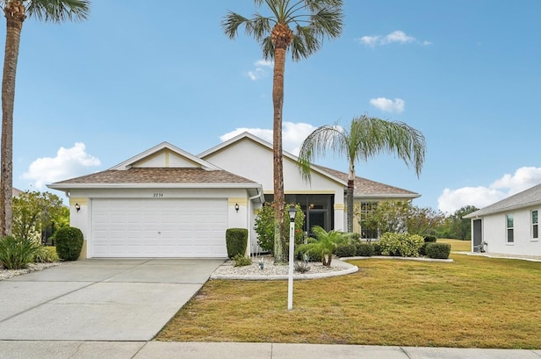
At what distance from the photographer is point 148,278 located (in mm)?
11061

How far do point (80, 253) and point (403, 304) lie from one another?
474 inches

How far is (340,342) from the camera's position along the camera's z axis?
19.4 ft

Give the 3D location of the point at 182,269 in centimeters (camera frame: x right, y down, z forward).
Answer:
(-259, 266, 1271)

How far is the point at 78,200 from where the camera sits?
633 inches

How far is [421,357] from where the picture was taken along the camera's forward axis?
17.5ft

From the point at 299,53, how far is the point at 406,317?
11694 mm

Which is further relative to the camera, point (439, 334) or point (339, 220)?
point (339, 220)

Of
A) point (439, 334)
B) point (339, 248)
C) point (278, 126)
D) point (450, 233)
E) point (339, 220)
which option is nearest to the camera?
point (439, 334)

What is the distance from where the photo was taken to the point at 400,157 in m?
18.2

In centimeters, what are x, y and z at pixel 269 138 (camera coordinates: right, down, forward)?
(-7, -238, 2493)

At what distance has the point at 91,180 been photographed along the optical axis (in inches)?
638

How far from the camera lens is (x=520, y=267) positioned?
15.9m

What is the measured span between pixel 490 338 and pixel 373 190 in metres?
18.3

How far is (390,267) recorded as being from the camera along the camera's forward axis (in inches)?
560

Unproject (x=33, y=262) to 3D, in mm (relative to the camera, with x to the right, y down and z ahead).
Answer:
(-7713, 2720, 14128)

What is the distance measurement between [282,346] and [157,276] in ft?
21.4

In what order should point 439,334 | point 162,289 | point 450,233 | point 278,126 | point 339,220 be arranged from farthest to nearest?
point 450,233 > point 339,220 > point 278,126 > point 162,289 > point 439,334

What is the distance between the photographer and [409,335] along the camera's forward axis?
629 centimetres

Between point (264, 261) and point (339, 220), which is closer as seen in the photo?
point (264, 261)

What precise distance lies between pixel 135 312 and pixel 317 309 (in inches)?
127

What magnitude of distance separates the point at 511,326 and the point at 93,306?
7147 millimetres

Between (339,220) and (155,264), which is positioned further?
(339,220)
